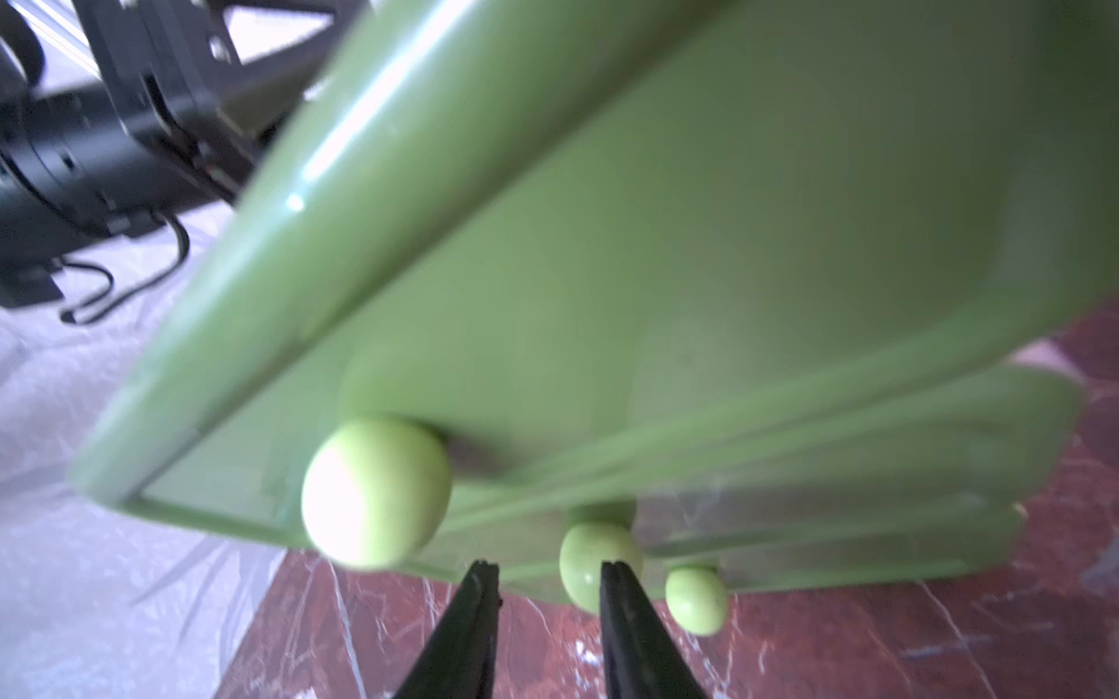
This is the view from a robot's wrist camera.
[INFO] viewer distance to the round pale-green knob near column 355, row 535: 5.9 centimetres
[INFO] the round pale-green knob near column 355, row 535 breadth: 2.2 centimetres
